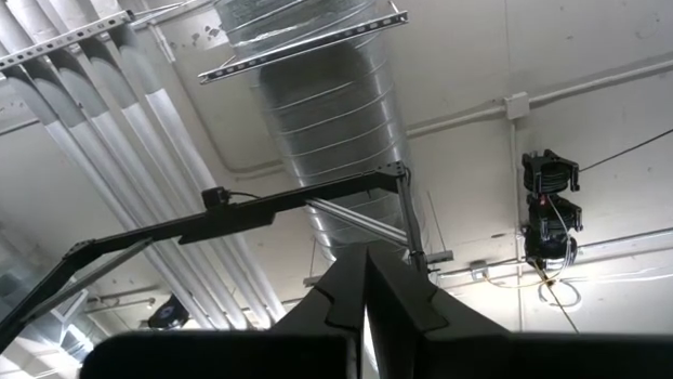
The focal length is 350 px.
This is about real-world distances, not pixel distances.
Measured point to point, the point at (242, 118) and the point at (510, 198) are 178 cm apart.
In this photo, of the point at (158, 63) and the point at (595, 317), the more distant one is the point at (595, 317).
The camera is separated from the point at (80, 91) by 146 cm.
